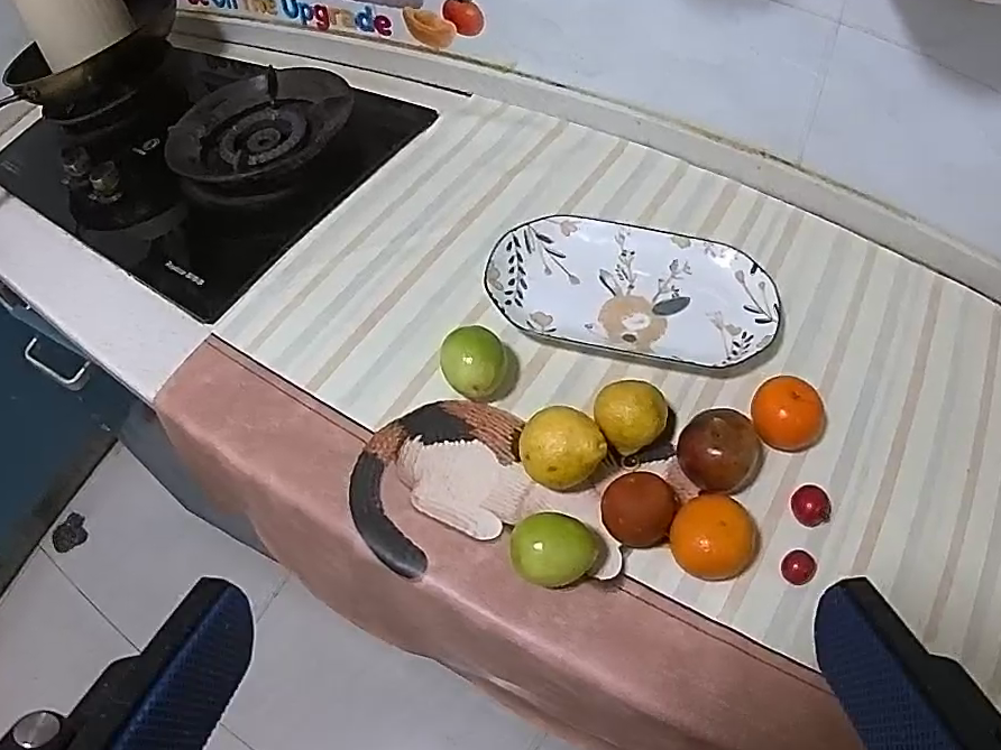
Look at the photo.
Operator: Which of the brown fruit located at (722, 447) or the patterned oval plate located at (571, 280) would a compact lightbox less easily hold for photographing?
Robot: the patterned oval plate
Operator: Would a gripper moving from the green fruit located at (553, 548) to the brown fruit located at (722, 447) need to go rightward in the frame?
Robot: yes
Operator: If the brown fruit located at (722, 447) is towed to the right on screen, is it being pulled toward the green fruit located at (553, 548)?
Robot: no
